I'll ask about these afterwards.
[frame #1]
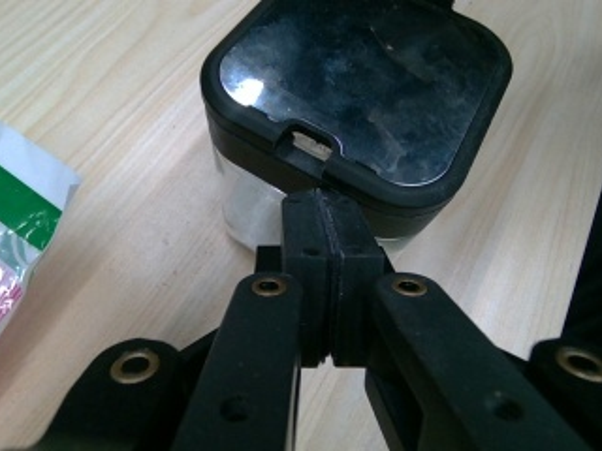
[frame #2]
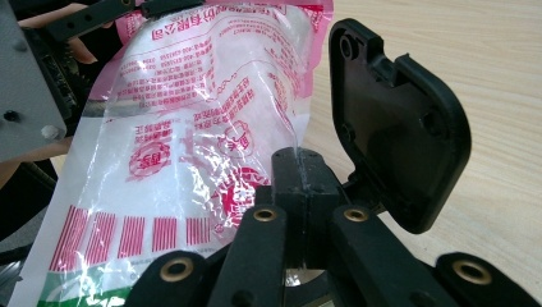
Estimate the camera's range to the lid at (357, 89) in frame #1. 10.7 cm
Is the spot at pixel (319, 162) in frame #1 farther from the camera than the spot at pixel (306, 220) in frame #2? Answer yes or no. Yes
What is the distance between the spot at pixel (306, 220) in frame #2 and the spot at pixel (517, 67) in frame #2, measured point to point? 30.4 cm
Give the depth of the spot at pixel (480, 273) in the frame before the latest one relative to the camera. 18.7 cm
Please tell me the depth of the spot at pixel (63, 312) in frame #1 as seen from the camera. 16.0 cm
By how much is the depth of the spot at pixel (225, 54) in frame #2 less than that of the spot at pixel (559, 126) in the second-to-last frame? 7.3 cm
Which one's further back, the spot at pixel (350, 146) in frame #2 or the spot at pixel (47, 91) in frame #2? The spot at pixel (350, 146) in frame #2
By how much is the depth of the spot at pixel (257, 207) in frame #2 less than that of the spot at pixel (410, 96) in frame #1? 3.3 cm
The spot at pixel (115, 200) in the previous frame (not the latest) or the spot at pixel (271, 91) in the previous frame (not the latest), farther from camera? The spot at pixel (115, 200) in the previous frame (not the latest)
